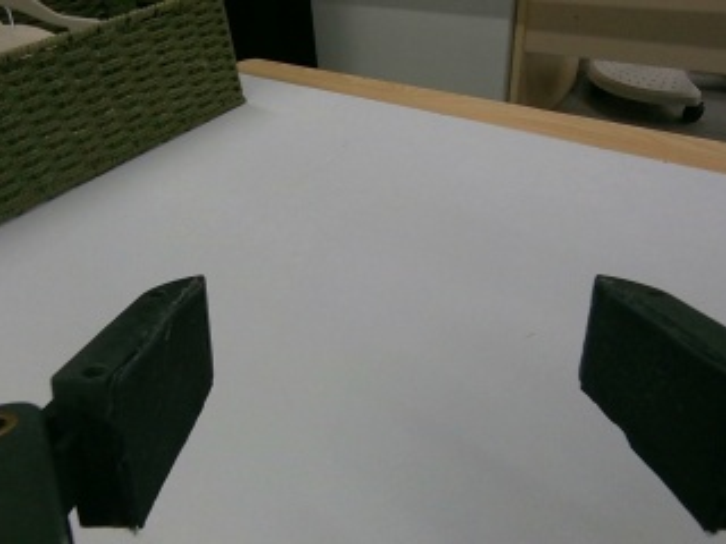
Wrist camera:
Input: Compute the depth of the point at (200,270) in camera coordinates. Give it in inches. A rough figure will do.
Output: 13 in.
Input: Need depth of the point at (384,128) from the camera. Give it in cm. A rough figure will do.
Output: 48 cm.
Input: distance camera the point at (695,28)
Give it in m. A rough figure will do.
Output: 1.17 m.
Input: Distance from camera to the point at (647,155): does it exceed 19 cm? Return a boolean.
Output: True
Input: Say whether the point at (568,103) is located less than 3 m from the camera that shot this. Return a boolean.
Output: True
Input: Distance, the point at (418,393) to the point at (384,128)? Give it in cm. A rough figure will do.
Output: 31 cm.
